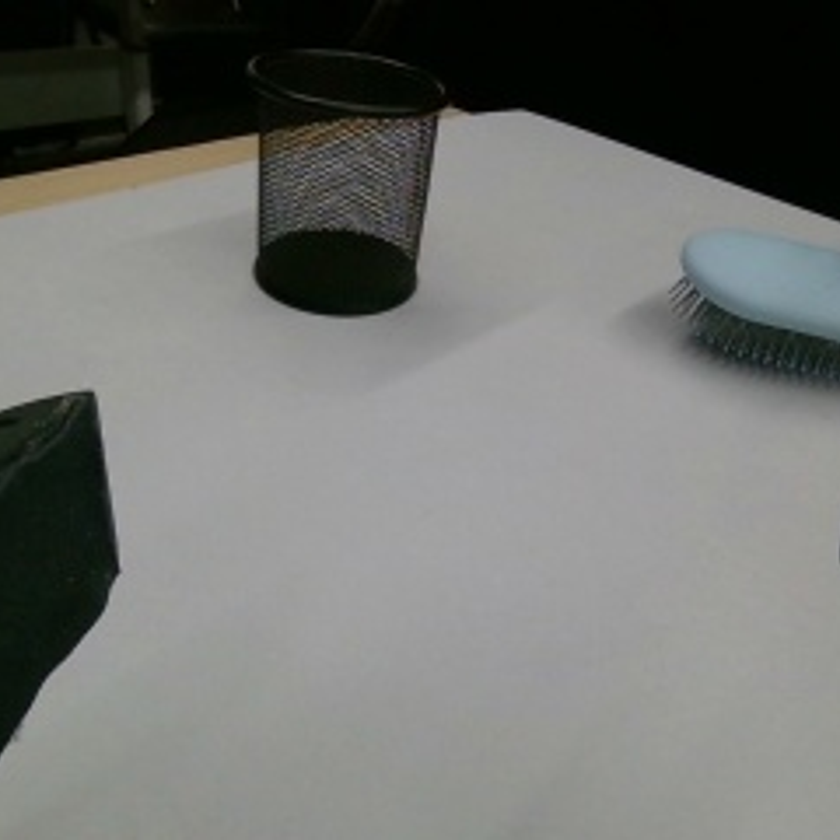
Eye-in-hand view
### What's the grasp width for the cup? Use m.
0.075 metres

